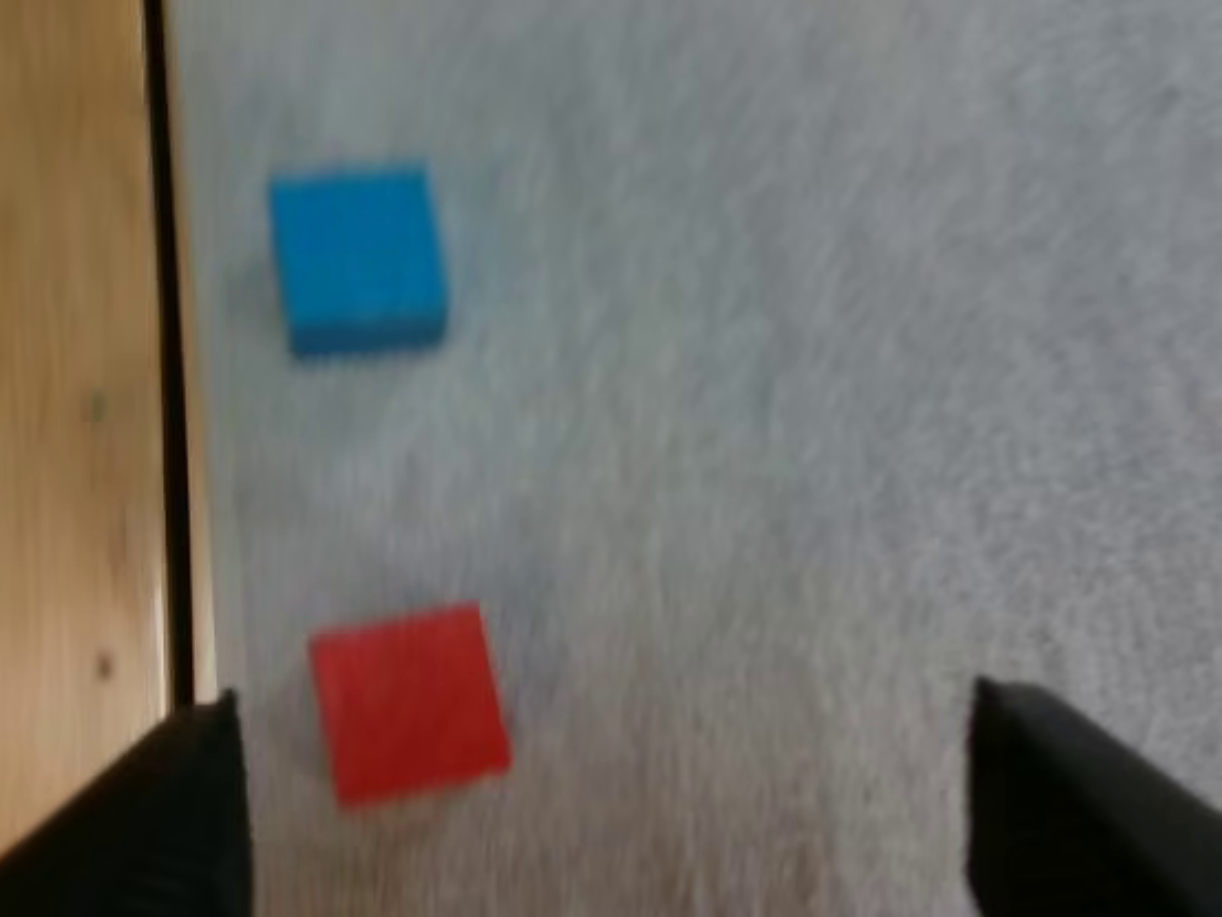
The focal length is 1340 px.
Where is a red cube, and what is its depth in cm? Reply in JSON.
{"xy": [407, 701], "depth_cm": 30.1}
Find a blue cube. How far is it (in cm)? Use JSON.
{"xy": [356, 255], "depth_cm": 32.6}
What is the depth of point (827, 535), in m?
0.362
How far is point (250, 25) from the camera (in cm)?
38.3
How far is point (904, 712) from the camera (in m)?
0.353
